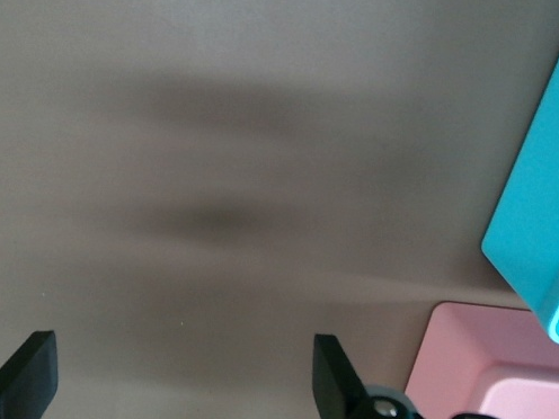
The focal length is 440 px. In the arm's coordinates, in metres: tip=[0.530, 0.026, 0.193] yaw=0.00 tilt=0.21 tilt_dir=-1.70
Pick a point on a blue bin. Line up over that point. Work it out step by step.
Blue bin: pixel (529, 241)
Going straight down, the gripper lands at: (208, 184)
Gap right in the picture ≈ 0.227 m
Gap up in the picture ≈ -0.026 m
Picture right, in the arm's axes = (cos(yaw), sin(yaw)) = (cos(0.00), sin(0.00)) = (1.000, 0.000)
Picture up, in the arm's axes = (-sin(yaw), cos(yaw)) = (0.000, 1.000)
Move = gap right * picture right + gap up * picture up = 0.227 * (1.000, 0.000) + (-0.026) * (0.000, 1.000) = (0.227, -0.026) m
Goal = tip + move = (0.530, 0.026) + (0.227, -0.026) = (0.757, 0.000) m
Distance to move = sqrt(0.227^2 + (-0.026)^2) = 0.228 m
Lined up before moving (within 0.02 m)? 0.228 >= 0.02, so no
